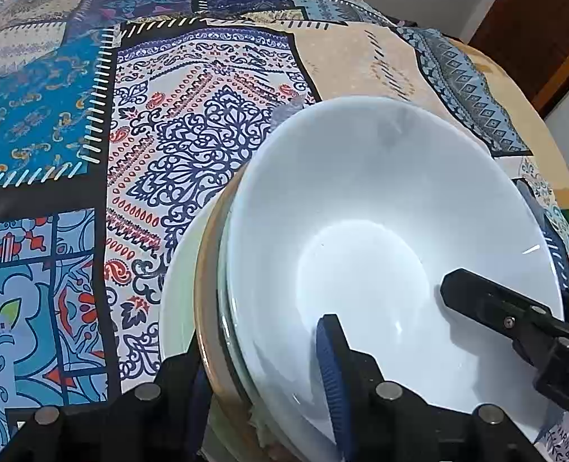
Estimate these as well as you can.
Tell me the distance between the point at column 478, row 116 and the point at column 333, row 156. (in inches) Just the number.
12.5

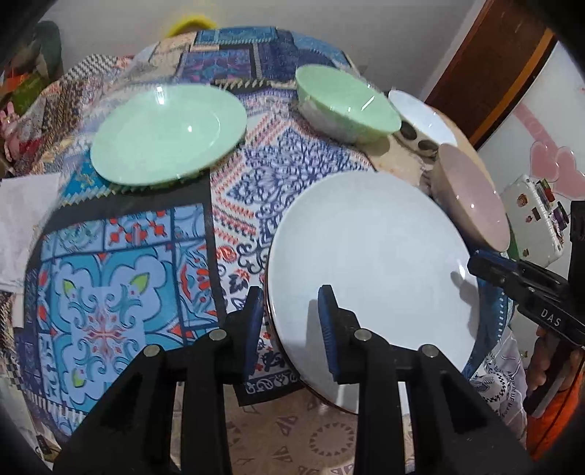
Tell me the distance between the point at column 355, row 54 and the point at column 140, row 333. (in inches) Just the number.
77.6

